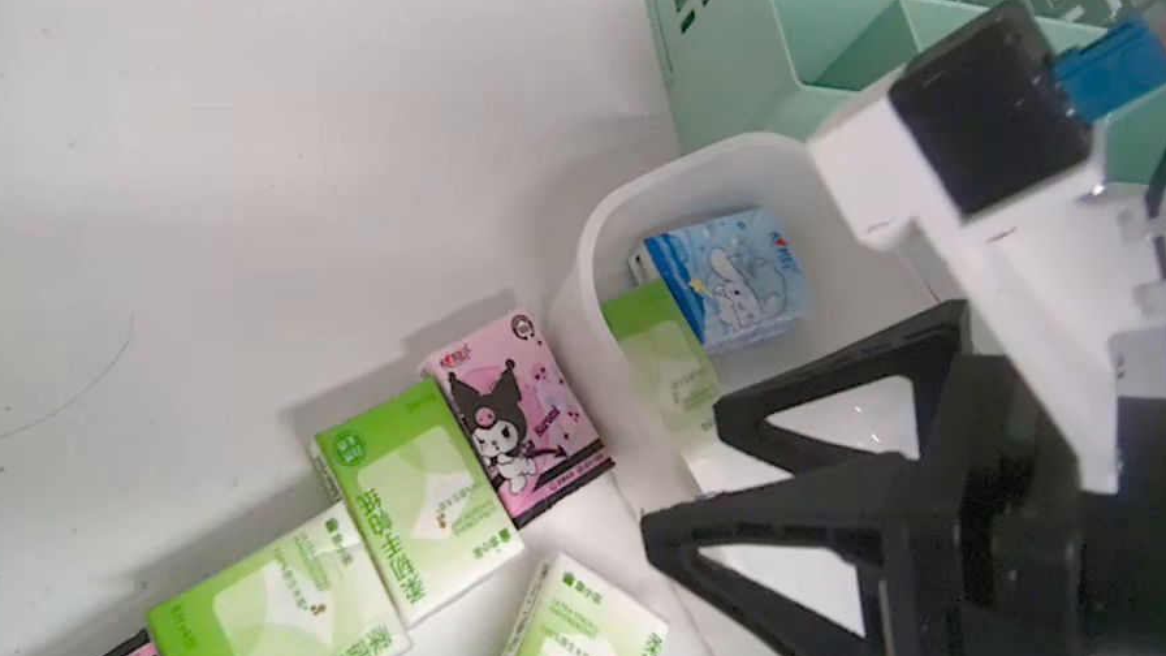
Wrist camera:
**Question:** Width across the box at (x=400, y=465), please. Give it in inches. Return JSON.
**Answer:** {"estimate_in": 2.0}

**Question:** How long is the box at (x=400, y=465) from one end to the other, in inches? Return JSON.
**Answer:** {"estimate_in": 2.8}

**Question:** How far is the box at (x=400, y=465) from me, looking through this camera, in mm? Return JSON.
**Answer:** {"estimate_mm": 326}

